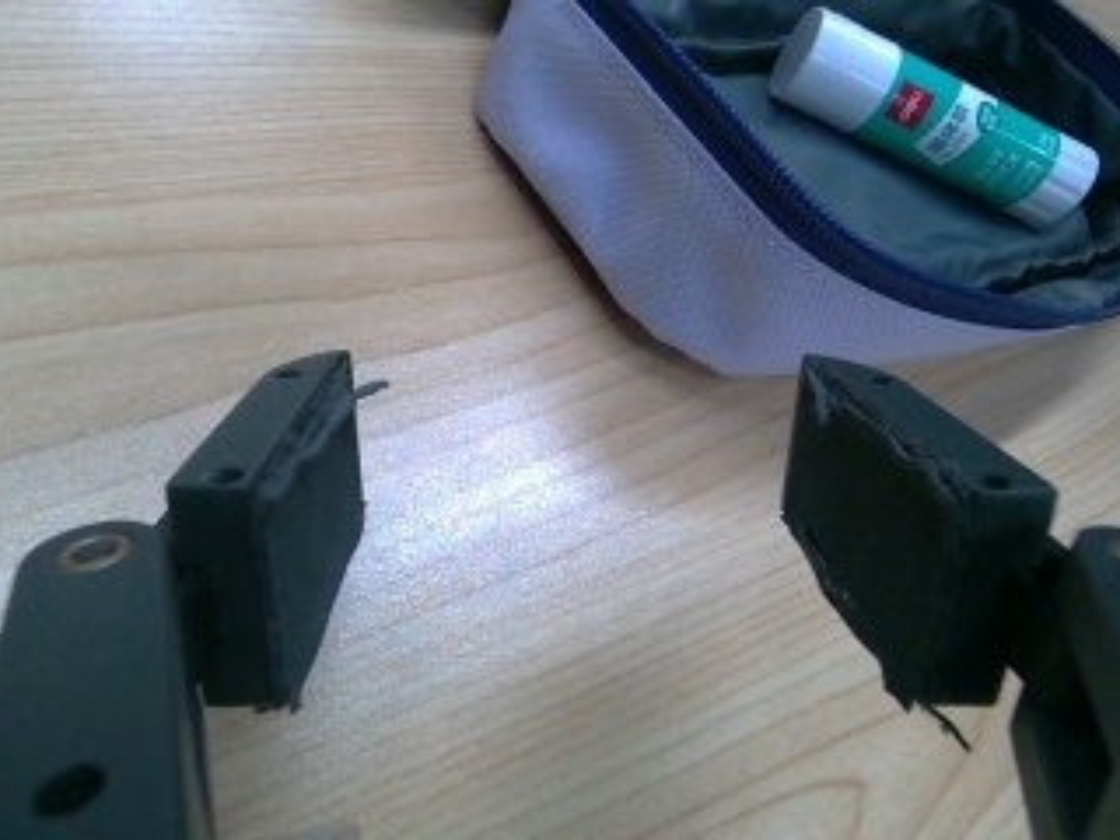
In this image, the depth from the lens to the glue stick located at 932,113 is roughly 8.3 in.
